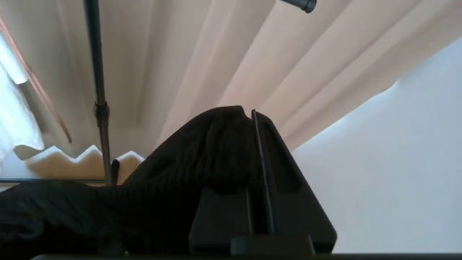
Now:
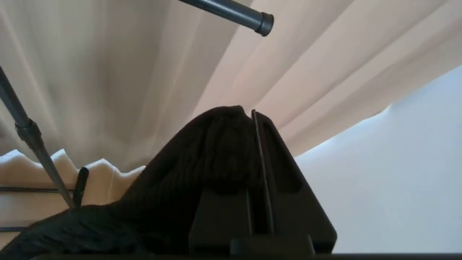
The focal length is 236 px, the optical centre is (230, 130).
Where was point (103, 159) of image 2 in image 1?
[131, 151]
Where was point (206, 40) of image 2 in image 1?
[238, 30]
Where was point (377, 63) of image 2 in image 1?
[383, 44]
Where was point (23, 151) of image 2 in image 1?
[61, 146]
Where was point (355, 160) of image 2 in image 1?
[367, 135]
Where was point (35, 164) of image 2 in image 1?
[70, 159]
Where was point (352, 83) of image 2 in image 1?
[362, 63]
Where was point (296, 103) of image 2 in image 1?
[311, 85]
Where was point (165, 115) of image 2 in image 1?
[194, 103]
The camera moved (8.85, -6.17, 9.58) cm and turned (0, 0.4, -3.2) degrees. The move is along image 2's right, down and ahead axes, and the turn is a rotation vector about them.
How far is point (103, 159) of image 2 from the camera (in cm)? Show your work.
Same point in image 1: (131, 151)
Lens distortion: small
Corrected for the turn = (131, 151) rotated by (0, -0.4, 3.2) degrees = (128, 145)
Shift in x = 128 - 103 = 25 px
Pixels from centre = 128 - 230 = -102 px
Depth = (focal length * move right - pixels from centre * move ahead) / shift = (236 * 8.85 - (-102) * 9.58) / 25 = (2088.6 - (-977.16)) / 25 = 3065.76 / 25 = 122.6 cm
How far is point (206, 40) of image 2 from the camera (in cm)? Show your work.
Same point in image 1: (238, 30)
Lens distortion: small
Corrected for the turn = (238, 30) rotated by (0, -0.4, 3.2) degrees = (242, 31)
Shift in x = 242 - 206 = 36 px
Pixels from centre = 242 - 230 = 12 px
Depth = (focal length * move right - pixels from centre * move ahead) / shift = (236 * 8.85 - 12 * 9.58) / 36 = (2088.6 - 114.96) / 36 = 1973.64 / 36 = 54.8 cm
